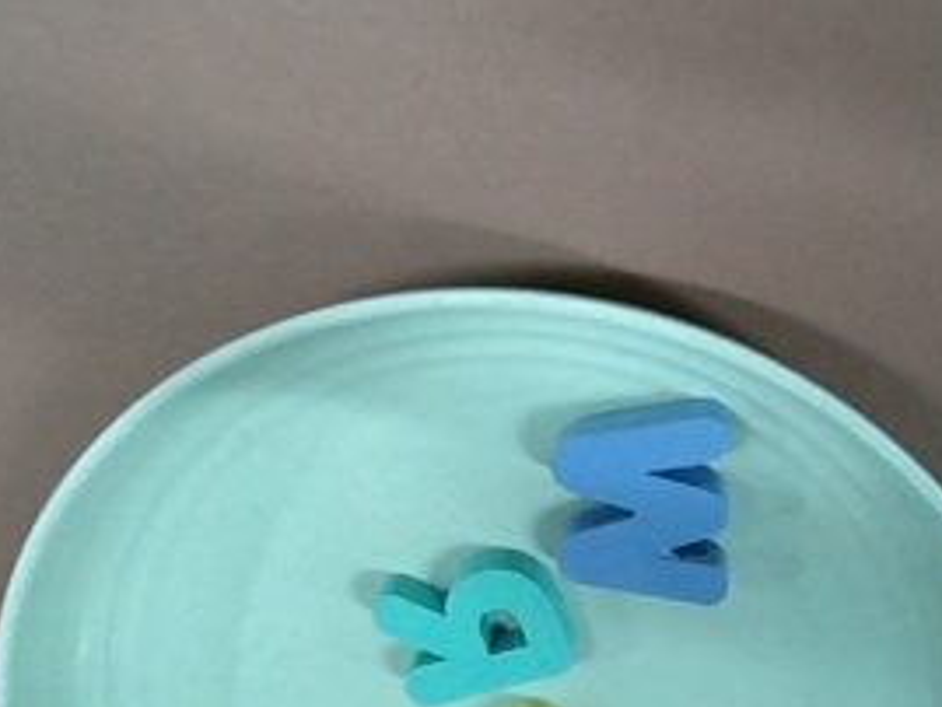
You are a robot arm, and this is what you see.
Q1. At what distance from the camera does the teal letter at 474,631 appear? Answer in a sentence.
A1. The teal letter at 474,631 appears at a camera distance of 26.0 centimeters.

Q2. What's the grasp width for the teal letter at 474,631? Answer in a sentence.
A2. To fit around the teal letter at 474,631, the fingers should spread 3.2 centimeters.

